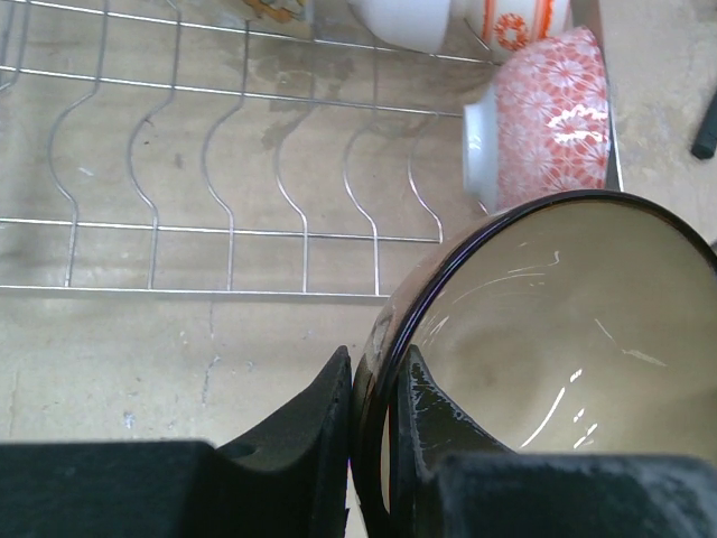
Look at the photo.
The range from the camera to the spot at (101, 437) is 27.6 centimeters.
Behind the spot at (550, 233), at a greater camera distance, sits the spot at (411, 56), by 20.6 centimeters.
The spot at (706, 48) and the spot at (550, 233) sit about 38.4 centimeters from each other.
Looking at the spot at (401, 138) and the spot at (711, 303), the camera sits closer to the spot at (711, 303).
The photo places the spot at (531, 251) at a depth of 15.0 centimeters.
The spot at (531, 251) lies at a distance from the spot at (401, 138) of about 20.6 centimeters.
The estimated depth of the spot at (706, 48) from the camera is 38.5 centimeters.
